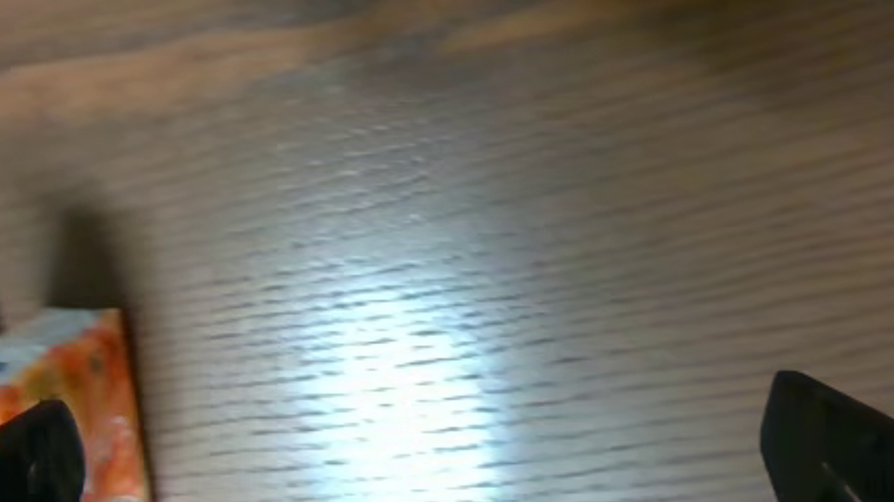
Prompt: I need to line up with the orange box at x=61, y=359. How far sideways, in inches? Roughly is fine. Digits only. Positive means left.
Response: 3

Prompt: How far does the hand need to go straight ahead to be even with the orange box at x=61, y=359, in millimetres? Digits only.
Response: 58

